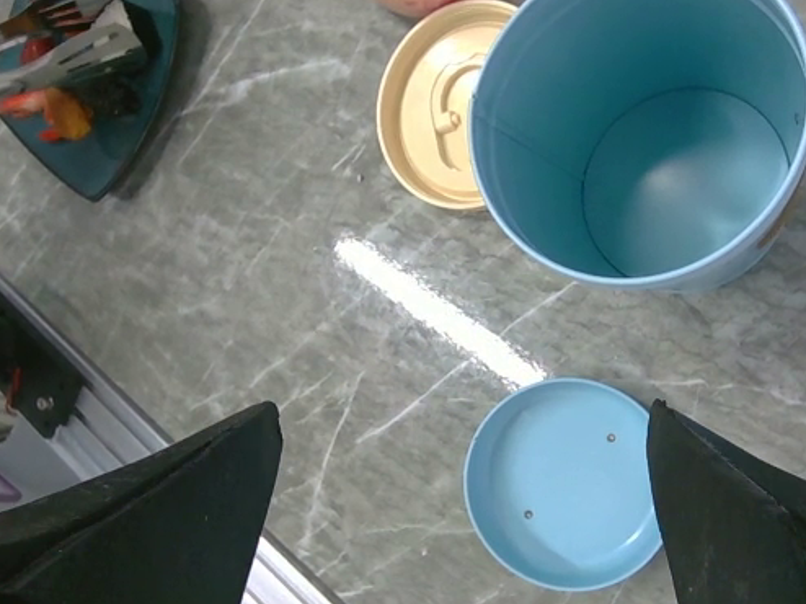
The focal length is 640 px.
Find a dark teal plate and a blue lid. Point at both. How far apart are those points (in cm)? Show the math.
Dark teal plate: at (90, 164), depth ≈ 49.7 cm
Blue lid: at (555, 477), depth ≈ 36.1 cm
Gap in the image plane ≈ 40.8 cm
Depth gap = 49.7 − 36.1 = 13.6 cm
Total distance = √(gap in the image plane² + depth gap²) = √(40.8² + 13.6²) = 43.0 cm
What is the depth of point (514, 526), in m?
0.360
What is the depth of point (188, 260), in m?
0.483
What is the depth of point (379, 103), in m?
0.386
